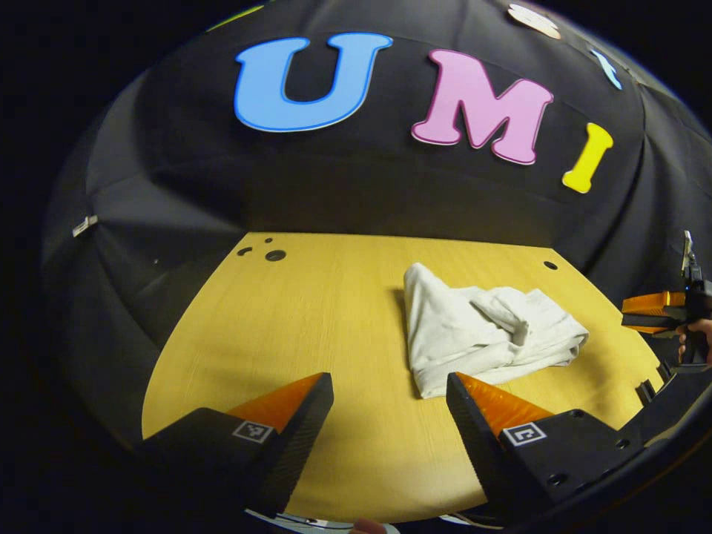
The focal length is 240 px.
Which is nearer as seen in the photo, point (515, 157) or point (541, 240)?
point (515, 157)

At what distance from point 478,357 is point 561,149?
2.105 feet

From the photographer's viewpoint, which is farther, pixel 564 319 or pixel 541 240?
pixel 541 240

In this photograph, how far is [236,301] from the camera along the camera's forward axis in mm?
453

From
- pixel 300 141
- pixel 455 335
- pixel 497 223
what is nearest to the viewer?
pixel 455 335

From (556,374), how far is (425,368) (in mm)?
266

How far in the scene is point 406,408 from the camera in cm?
26.7

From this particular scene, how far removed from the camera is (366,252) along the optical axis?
63.0cm

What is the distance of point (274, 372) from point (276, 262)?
32.9 cm

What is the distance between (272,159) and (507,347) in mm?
630

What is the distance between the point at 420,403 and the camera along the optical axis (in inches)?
10.67

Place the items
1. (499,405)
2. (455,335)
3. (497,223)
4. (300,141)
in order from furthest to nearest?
1. (497,223)
2. (300,141)
3. (455,335)
4. (499,405)

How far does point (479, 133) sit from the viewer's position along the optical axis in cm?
40.0

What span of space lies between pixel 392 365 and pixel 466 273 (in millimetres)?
361

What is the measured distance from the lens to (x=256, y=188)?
546 mm

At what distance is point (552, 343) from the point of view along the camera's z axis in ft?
0.978

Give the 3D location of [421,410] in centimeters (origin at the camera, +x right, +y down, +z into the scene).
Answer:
(8.1, 22.5, 26.1)

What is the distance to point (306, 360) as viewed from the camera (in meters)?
0.344

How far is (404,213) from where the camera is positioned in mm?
628

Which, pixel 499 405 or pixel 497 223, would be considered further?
pixel 497 223

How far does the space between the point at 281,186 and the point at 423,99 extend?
402 millimetres

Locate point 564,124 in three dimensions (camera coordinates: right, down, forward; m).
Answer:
(0.496, -0.426, 0.309)

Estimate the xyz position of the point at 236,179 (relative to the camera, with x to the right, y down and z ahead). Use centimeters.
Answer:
(-31.5, -24.9, 51.6)
